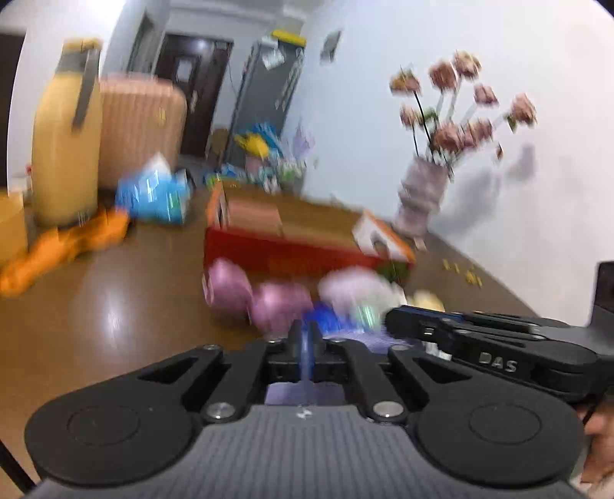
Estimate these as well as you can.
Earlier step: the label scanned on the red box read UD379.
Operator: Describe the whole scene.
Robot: A brown surface holds a red open box, a heap of colourful crumpled items and a vase of pinkish flowers against a white wall. An orange cloth, a blue packet and a tall yellowish container are on the left. Black gripper parts fill the bottom of the view, and a dark door is in the background.
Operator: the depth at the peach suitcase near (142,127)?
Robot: Around 46.0 cm
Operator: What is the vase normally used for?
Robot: Holding flowers
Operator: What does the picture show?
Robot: A black gripper in front of a cluttered brown surface with a red box, crumpled colourful items and a vase of flowers.
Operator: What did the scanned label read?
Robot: UD379
